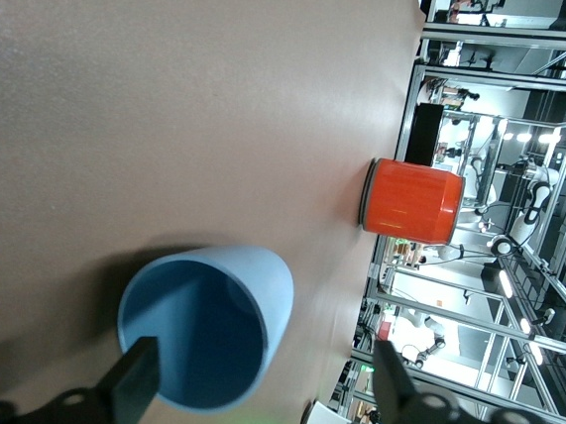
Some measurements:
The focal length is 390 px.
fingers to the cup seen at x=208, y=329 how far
0.09 m.
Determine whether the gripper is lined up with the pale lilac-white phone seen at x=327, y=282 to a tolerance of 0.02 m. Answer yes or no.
Not in this picture.
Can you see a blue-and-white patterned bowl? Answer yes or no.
No.
